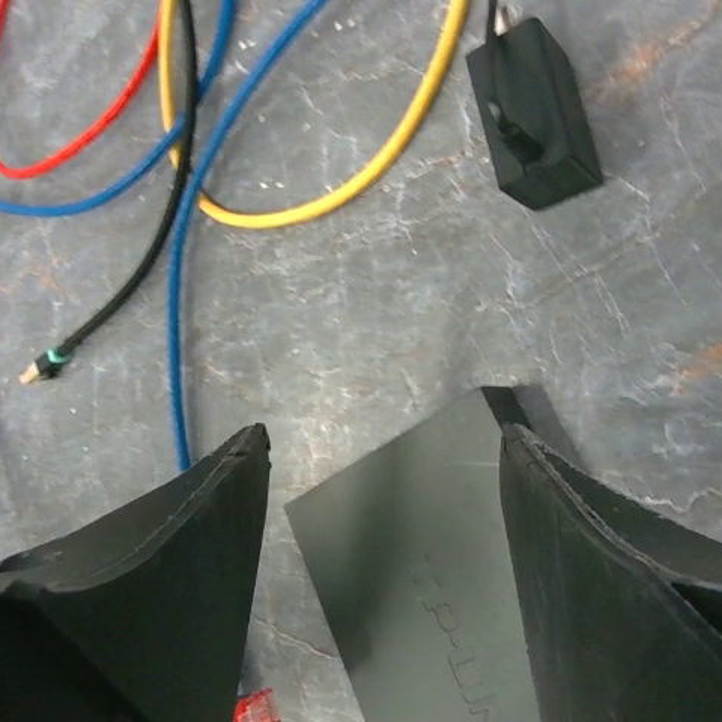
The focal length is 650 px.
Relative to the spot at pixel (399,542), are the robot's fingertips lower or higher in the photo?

Higher

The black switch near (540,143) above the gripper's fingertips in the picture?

Yes

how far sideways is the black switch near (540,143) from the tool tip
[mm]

Right: 46mm

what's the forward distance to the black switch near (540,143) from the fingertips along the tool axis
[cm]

Around 9.3cm

